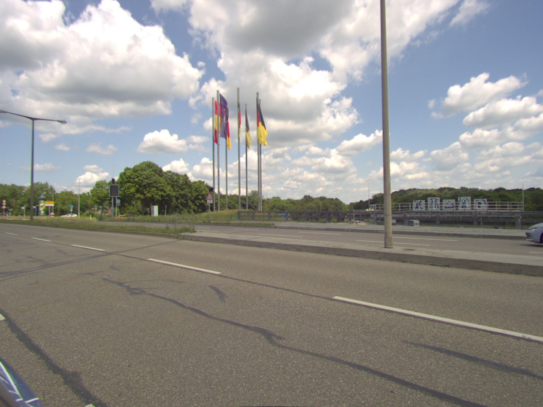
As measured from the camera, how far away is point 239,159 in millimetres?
52072

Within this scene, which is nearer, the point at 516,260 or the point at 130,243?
the point at 516,260

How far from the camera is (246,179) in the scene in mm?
59802

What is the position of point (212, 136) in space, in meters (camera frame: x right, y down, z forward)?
(-9.77, -10.82, 56.31)

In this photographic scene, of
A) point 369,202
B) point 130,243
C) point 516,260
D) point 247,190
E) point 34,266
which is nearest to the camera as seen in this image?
point 516,260

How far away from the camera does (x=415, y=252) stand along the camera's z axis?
7835mm

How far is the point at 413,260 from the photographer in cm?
785

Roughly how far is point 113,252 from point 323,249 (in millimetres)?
6549

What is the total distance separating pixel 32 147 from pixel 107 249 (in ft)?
93.3

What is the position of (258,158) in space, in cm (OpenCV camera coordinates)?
(-217, -695, 5402)

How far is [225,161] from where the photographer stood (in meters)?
59.3

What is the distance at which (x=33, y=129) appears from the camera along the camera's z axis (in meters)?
32.7

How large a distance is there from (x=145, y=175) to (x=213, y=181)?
22093 millimetres

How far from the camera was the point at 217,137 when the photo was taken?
56.0 meters

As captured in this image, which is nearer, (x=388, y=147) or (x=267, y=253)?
(x=388, y=147)

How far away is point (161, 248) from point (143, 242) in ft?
8.30

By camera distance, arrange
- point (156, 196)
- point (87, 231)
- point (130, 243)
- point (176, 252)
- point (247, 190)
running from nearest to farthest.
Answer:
point (176, 252), point (130, 243), point (87, 231), point (247, 190), point (156, 196)

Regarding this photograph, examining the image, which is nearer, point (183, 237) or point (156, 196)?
point (183, 237)

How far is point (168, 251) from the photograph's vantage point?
10.4 metres

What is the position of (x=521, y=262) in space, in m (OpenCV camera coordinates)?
(4.81, 1.10, 6.49)

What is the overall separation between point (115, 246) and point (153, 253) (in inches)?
135

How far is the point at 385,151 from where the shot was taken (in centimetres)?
905

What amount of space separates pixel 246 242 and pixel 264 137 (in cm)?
4682
